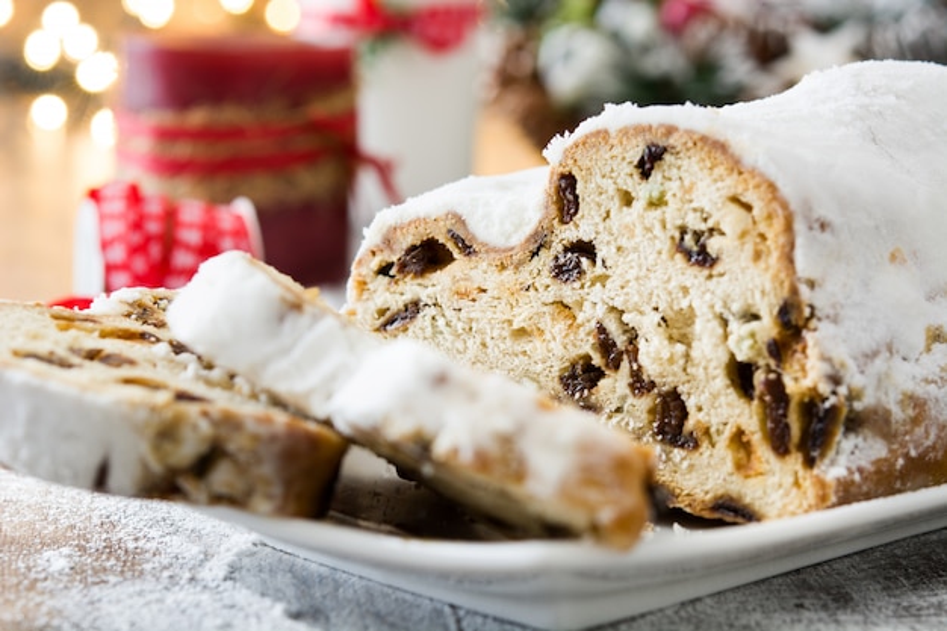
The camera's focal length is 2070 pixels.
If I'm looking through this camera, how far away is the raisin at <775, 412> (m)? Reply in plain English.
It's 0.428 metres away.
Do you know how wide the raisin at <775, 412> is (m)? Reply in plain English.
About 0.005 metres, judging by the image.
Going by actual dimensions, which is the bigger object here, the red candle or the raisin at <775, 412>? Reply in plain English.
I'd go with the red candle.
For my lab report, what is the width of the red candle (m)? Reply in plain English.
Somewhere near 0.069 metres.
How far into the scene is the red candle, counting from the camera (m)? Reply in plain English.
The depth is 0.748 metres.
